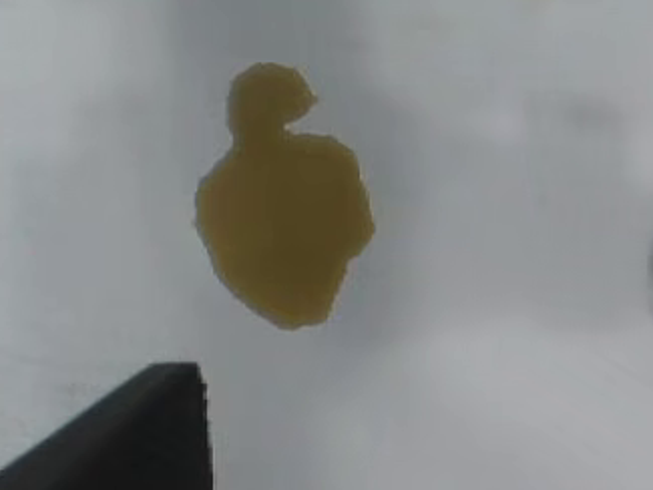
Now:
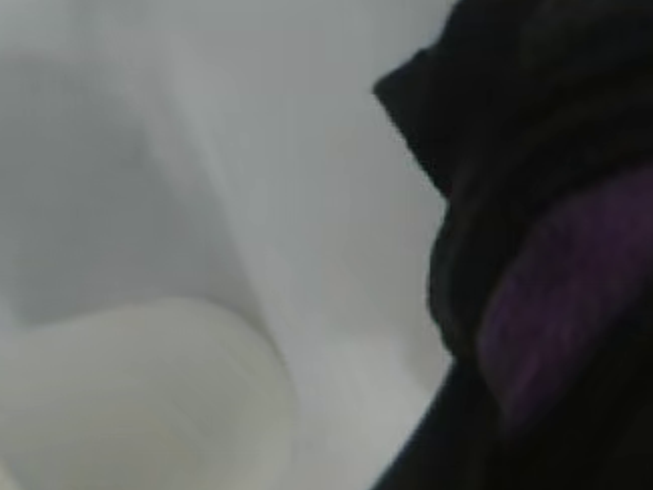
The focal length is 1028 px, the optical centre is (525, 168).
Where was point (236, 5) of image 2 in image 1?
[51, 179]
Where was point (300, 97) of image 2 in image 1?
[90, 225]
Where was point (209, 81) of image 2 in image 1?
[40, 226]
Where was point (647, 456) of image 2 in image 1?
on the gripper
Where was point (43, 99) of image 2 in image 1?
out of view
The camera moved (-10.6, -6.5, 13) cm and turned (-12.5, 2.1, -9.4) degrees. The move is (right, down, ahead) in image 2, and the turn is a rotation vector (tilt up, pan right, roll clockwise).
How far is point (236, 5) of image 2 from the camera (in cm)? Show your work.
Same point in image 1: (51, 179)
Lens distortion: small
Corrected for the turn = (51, 179) rotated by (12.5, -2.1, 9.4) degrees = (13, -135)
Shift in x = 13 - 236 = -223 px
Pixels from centre = 13 - 525 = -512 px
Depth = (focal length * move right - pixels from centre * move ahead) / shift = (1028 * (-10.6) - (-512) * 13) / (-223) = (-10896.8 - (-6656)) / (-223) = -4240.8 / (-223) = 19.0 cm
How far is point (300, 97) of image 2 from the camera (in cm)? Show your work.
Same point in image 1: (90, 225)
Lens distortion: small
Corrected for the turn = (90, 225) rotated by (12.5, -2.1, 9.4) degrees = (51, -79)
Shift in x = 51 - 300 = -249 px
Pixels from centre = 51 - 525 = -474 px
Depth = (focal length * move right - pixels from centre * move ahead) / shift = (1028 * (-10.6) - (-474) * 13) / (-249) = (-10896.8 - (-6162)) / (-249) = -4734.8 / (-249) = 19.0 cm
